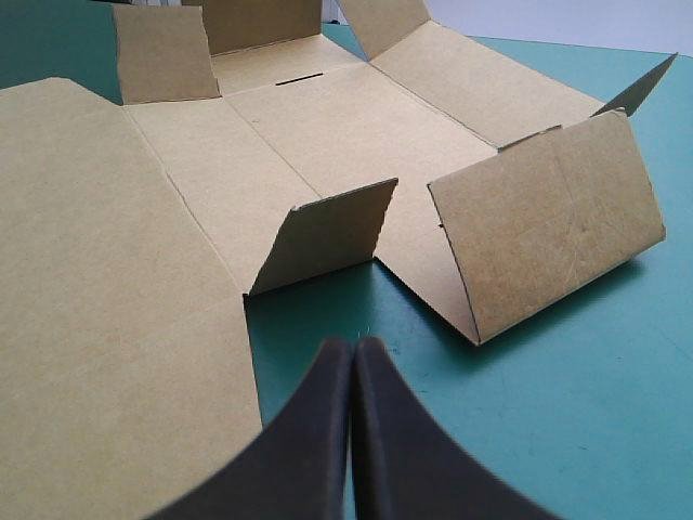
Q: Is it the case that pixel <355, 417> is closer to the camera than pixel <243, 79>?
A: yes
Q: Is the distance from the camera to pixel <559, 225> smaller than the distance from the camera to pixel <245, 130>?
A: yes
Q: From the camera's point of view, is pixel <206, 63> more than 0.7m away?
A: no
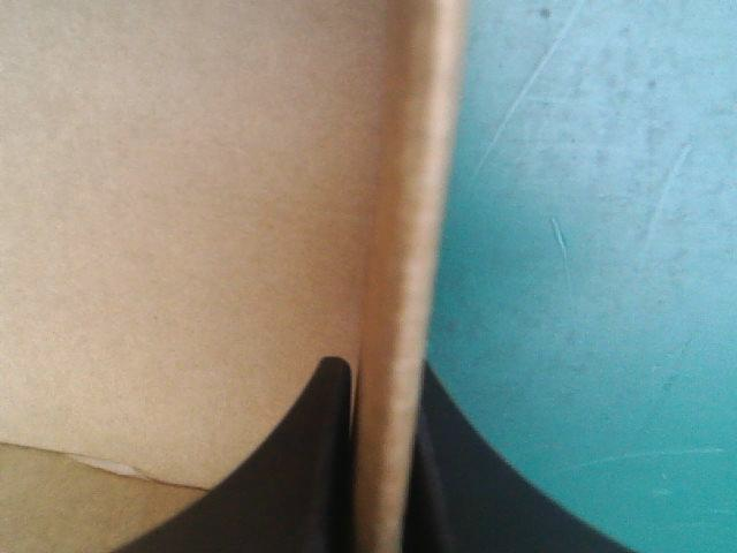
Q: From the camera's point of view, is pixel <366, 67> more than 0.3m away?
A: no
